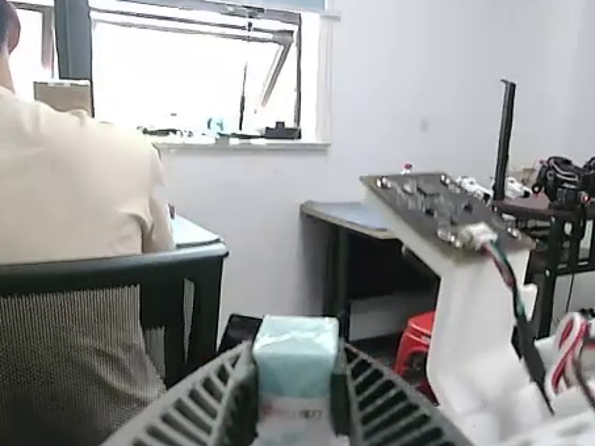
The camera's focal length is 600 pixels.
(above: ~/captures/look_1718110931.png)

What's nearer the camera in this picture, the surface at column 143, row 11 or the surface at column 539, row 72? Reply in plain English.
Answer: The surface at column 143, row 11 is nearer.
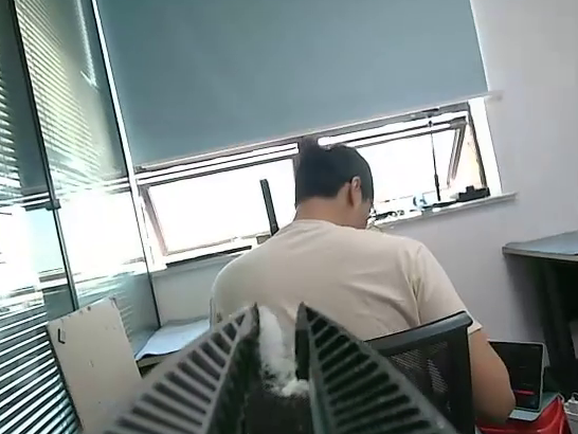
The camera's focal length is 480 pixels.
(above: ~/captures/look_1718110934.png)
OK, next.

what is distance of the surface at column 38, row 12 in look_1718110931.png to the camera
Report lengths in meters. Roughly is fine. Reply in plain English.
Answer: Its depth is about 2.1 metres.
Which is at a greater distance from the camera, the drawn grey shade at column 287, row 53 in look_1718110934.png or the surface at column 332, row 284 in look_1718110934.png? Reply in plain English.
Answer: The drawn grey shade at column 287, row 53 in look_1718110934.png is further away.
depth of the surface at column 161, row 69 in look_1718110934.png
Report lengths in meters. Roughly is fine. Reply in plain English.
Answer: It's about 2.1 metres away.
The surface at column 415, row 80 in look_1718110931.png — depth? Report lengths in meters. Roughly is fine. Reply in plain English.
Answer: Estimated at 3.0 metres.
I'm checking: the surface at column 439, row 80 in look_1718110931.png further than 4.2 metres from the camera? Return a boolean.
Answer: False
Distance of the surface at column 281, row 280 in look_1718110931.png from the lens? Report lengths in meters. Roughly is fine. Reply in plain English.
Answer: Roughly 2.8 metres from the viewpoint.
